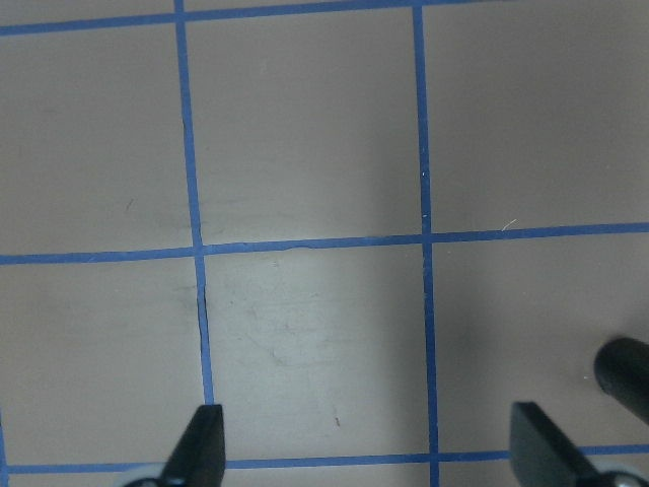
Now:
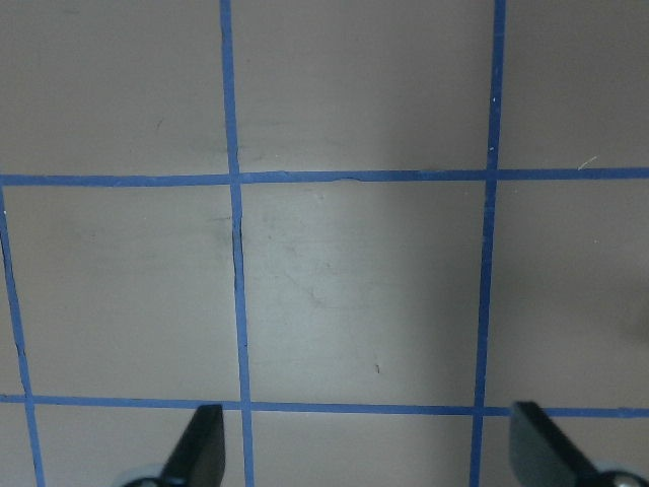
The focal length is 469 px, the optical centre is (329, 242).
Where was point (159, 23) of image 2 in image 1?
[129, 119]
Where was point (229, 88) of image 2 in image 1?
[191, 172]
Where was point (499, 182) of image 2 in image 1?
[434, 244]
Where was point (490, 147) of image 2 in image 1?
[423, 214]
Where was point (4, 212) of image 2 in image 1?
out of view
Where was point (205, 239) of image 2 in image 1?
[172, 307]
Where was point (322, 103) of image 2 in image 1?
[274, 182]
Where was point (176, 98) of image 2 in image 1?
[144, 182]
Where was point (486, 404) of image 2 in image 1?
[440, 450]
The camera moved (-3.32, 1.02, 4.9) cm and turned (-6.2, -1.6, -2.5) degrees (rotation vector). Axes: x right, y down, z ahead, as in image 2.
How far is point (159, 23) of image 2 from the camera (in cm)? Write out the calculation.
Match in image 1: (129, 119)
Lens distortion: small
Without the rotation = (129, 119) rotated by (6.2, 1.6, 2.5) degrees = (144, 56)
Parallax in y = 56 − 23 = 33 px
Pixels from centre = 56 − 242 = -186 px
Depth = (focal length × move down − pixels from centre × move ahead) ÷ parallax = (469 × 1.02 − (-186) × 4.9) ÷ 33 = (478.38 − (-911.4)) ÷ 33 = 1389.78 ÷ 33 = 42.1 cm
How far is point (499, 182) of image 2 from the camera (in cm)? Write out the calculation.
Match in image 1: (434, 244)
Lens distortion: small
Without the rotation = (434, 244) rotated by (6.2, 1.6, 2.5) degrees = (449, 198)
Parallax in x = 449 − 499 = -50 px
Pixels from centre = 449 − 329 = 120 px
Depth = (focal length × move right − pixels from centre × move ahead) ÷ parallax = (469 × (-3.32) − 120 × 4.9) ÷ (-50) = (-1557.08 − 588) ÷ (-50) = -2145.08 ÷ (-50) = 42.9 cm
